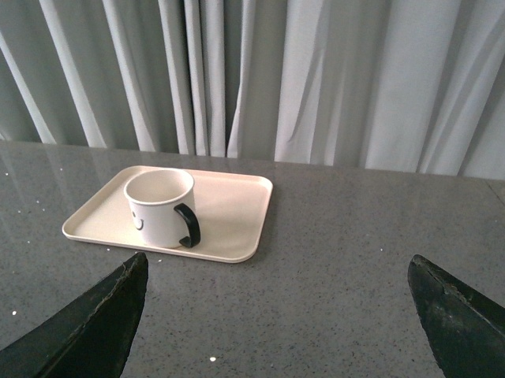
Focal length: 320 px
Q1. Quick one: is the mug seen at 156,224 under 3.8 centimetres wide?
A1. No.

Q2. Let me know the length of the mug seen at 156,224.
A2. About 12 centimetres.

